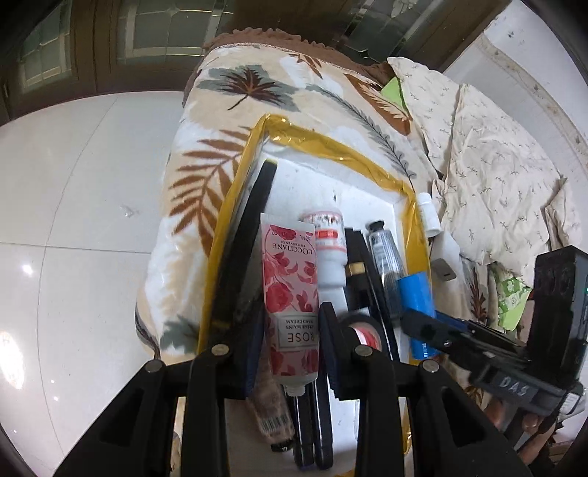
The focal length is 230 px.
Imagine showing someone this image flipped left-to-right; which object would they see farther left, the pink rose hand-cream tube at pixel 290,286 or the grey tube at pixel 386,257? The grey tube.
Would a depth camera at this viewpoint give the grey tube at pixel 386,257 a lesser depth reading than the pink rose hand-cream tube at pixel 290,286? No.
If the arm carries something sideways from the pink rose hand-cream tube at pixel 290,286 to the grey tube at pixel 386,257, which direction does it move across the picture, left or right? Right.
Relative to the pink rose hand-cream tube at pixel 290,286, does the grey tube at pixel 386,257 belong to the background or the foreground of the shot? The background.
